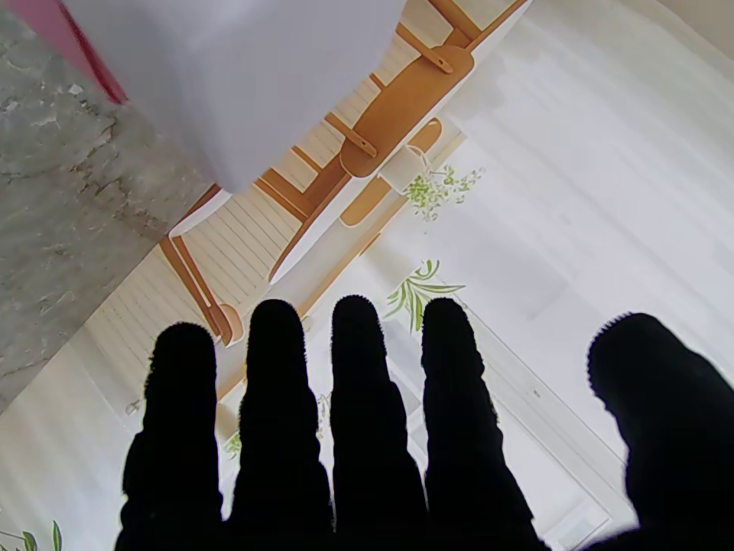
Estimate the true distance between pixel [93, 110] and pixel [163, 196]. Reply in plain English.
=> I'd say 16.6 cm.
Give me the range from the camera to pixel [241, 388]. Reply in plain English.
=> Roughly 48.9 cm from the viewpoint.
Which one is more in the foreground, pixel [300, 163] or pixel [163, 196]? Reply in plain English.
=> Pixel [163, 196] is in front.
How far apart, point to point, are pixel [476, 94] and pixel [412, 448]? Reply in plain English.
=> It comes to 38.0 cm.
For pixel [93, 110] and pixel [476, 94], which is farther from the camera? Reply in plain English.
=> My answer is pixel [476, 94].
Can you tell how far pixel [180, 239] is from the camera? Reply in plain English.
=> 50.8 cm.
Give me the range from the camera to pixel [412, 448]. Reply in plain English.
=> 44.0 cm, roughly.
